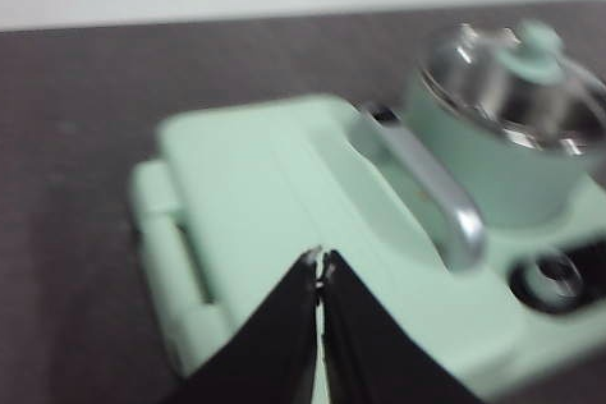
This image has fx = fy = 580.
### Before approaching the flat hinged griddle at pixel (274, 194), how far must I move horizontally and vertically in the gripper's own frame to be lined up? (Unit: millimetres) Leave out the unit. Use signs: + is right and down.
[-32, 104]

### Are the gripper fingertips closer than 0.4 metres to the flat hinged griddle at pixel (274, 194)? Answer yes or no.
yes

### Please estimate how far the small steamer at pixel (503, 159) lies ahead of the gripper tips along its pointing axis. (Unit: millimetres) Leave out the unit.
261

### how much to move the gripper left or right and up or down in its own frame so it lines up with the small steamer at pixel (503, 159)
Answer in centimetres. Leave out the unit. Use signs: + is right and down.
[12.4, 8.6]

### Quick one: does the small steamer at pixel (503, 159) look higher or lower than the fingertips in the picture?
higher

